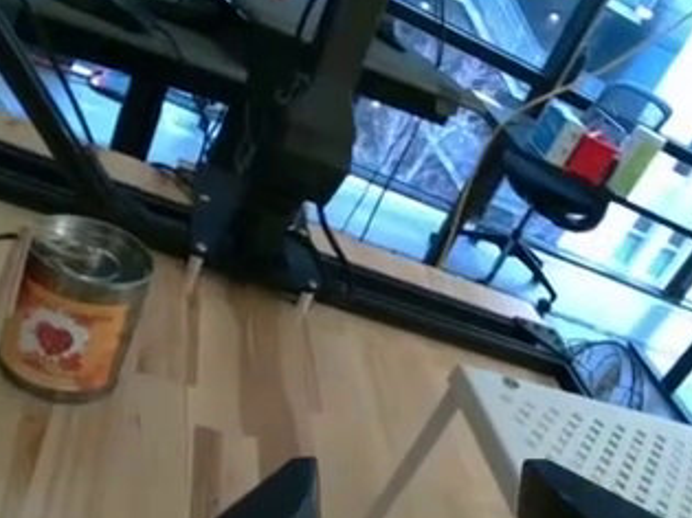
### Should a rope on the white perforated rack seen at column 690, row 473 be pulled rightwards to centre it in the frame?
No.

### For the white perforated rack seen at column 690, row 473 to come late in a sideways sweep across the picture, which side should the sweep start on, left or right?
Left.

